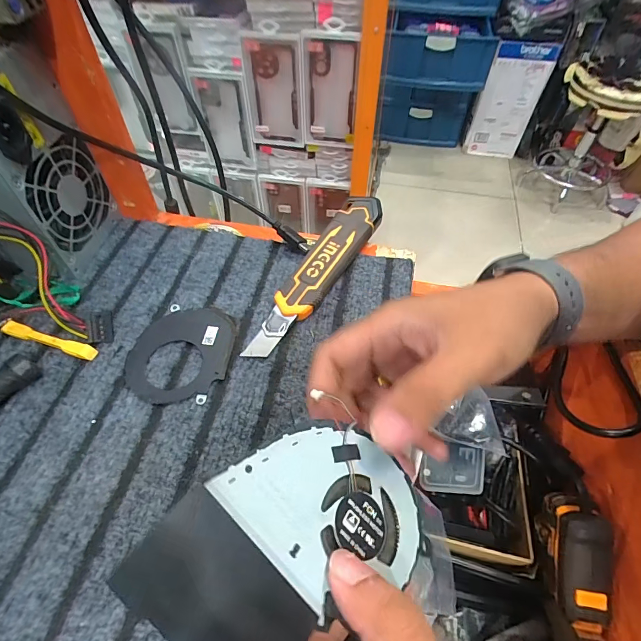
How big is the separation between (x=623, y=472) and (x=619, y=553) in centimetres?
5.6

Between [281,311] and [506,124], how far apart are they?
1987mm

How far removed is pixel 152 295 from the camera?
319 millimetres

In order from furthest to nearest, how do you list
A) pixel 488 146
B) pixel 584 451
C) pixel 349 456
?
pixel 488 146 → pixel 584 451 → pixel 349 456

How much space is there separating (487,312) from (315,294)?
14.2 centimetres

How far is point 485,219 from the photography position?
1578mm

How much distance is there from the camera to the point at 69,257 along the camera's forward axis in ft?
1.036

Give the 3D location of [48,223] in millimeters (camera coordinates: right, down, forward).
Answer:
(-205, -73, 289)

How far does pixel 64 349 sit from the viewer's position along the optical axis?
0.281 m

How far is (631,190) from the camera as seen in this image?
1.697 m

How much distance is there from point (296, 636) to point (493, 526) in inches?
10.87

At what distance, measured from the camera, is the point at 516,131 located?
1830 millimetres

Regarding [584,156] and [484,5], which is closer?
[484,5]

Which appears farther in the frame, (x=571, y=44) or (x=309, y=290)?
(x=571, y=44)

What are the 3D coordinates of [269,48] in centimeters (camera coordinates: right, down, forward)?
(-8.7, -45.7, 64.6)

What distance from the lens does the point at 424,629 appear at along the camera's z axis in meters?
0.125

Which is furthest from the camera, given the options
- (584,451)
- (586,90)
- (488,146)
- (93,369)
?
(488,146)

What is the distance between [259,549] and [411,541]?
0.240ft

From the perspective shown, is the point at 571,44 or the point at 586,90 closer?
the point at 586,90

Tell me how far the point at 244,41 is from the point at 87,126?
470mm

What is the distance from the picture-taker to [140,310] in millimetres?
310

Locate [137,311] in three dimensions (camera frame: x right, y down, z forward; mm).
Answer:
(-147, -7, 308)

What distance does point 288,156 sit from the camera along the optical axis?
82.7 centimetres
